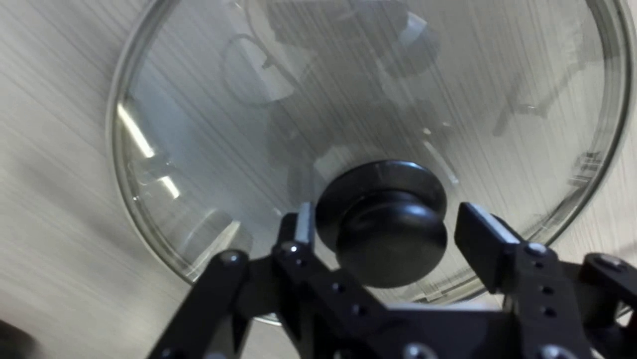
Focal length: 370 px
Q: Tell me how far it is between the black knob at (390, 239) and pixel (331, 307).
[A] 3.4 centimetres [B] 7.0 centimetres
A: B
Q: If you stretched a string from pixel (61, 27) straight to pixel (534, 264), how long would it be?
[A] 18.9 centimetres [B] 12.2 centimetres [C] 7.8 centimetres [D] 29.5 centimetres
A: A
Q: If I'm looking through this camera, how far away is the black knob at (390, 239)?
[A] 15.3 centimetres [B] 31.4 centimetres [C] 64.5 centimetres
A: A
Q: What is the distance between the camera and pixel (534, 264)?
[A] 11.3 centimetres [B] 19.8 centimetres
A: A
